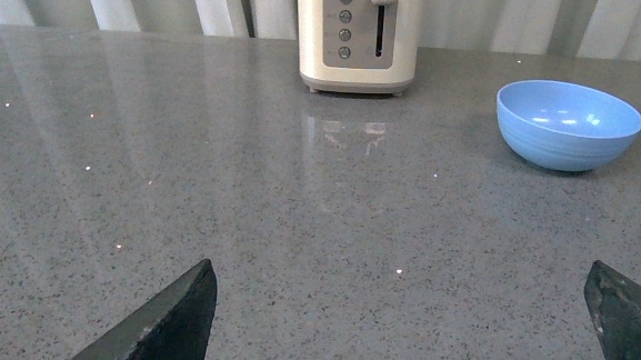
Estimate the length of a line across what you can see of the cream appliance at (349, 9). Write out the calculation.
Real span ≈ 14.2 cm
Edges: (298, 8), (420, 11)
Span in pixels = √((420 − 298)² + (11 − 8)²) = 122 px
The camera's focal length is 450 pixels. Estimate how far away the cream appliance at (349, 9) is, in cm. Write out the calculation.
Distance = focal length × real span ÷ span in pixels = 450 × 14.2 ÷ 122 = 52.4 cm
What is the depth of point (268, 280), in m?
0.30
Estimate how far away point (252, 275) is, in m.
0.30
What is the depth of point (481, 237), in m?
0.34
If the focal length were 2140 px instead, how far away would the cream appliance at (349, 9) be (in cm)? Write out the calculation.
Distance = focal length × real span ÷ span in pixels = 2140 × 14.2 ÷ 122 = 249.1 cm
